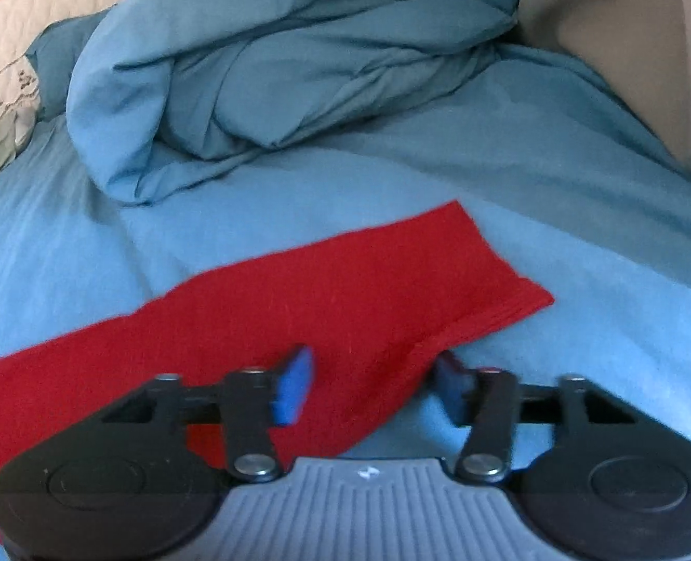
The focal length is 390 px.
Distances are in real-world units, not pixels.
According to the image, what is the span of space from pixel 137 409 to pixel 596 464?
0.098 meters

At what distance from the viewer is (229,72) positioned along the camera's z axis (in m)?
0.258

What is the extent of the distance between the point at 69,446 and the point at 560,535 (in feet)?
0.281

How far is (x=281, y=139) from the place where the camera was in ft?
0.827

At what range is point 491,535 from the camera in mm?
43

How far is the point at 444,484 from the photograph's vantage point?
5.5 centimetres

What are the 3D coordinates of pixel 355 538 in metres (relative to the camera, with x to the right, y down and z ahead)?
(0.001, 0.036, 0.045)

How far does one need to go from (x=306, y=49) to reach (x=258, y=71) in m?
0.042

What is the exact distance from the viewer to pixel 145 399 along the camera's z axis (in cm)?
8.3

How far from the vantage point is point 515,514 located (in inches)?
1.82

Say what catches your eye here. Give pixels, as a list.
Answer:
- red sleeve (340, 294)
- hemmed cuff (512, 298)
- beige curtain (647, 45)
- bunched blue duvet (284, 70)

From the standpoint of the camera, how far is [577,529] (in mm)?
39

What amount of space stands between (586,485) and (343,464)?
42 mm

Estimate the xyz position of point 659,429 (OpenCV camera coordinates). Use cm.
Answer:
(6.3, 3.1, 5.5)

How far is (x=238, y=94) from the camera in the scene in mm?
259

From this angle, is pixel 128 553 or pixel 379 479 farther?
pixel 379 479
